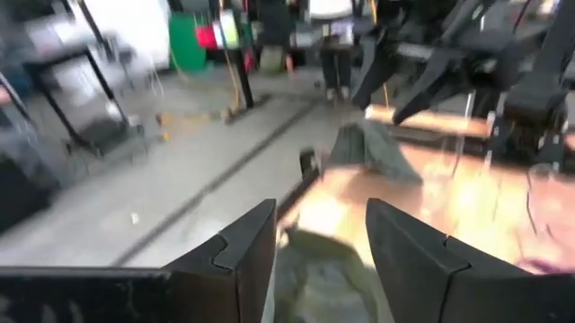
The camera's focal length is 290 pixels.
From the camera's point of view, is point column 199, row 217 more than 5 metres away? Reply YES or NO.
NO.
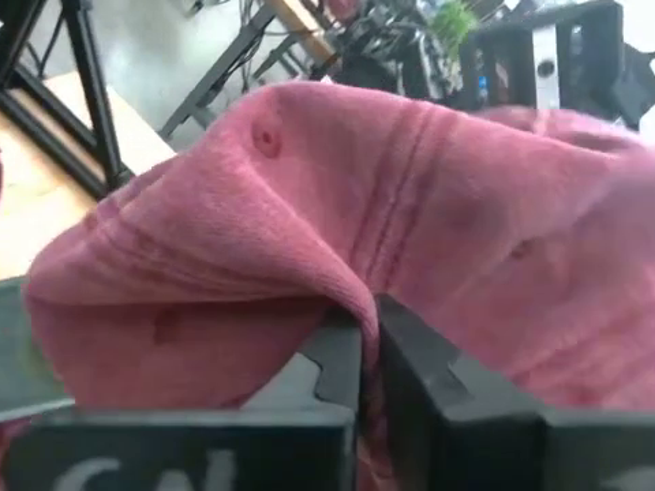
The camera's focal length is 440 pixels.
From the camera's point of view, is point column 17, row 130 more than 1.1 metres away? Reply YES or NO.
NO.
